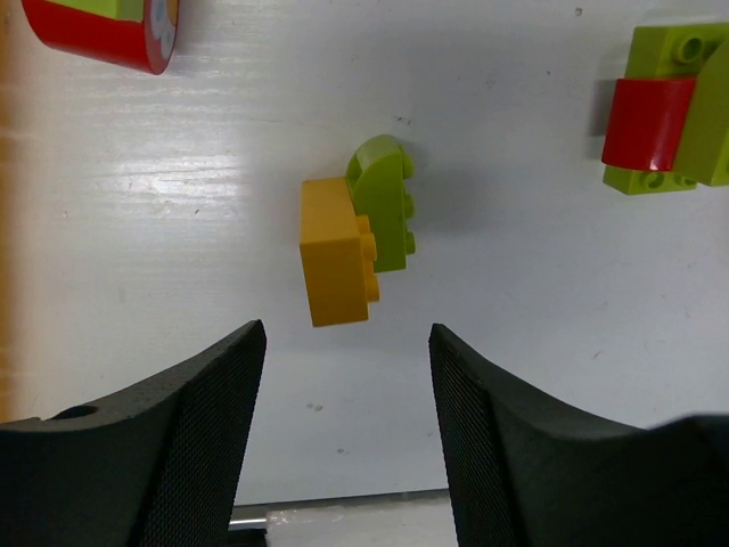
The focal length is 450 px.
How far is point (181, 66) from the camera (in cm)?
16.4
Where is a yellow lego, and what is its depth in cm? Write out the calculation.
Pixel: (337, 247)
Edge pixels: (300, 255), (375, 245)
Size in pixels = sqrt((375 - 300)^2 + (255 - 245)^2) = 76 px
Actual size ≈ 2.4 cm
Depth = focal length * actual size / size in pixels = 450 * 2.4 / 76 = 14.2 cm
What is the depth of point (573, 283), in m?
0.229
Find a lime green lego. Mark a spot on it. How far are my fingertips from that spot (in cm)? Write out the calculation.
Where the fingertips would meet: at (345, 329), depth ≈ 14.9 cm
Lime green lego: at (381, 165), depth ≈ 15.8 cm
Ahead = object depth - fingertip depth = 15.8 - 14.9 = 0.9 cm
Right of the fingertips ≈ 1.2 cm
Down from the fingertips ≈ -5.7 cm
Total distance = sqrt(ahead^2 + right^2 + down^2) = sqrt(0.9^2 + 1.2^2 + (-5.7)^2) = 5.9 cm
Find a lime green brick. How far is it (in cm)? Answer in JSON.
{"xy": [633, 182], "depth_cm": 18.3}
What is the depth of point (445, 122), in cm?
18.4
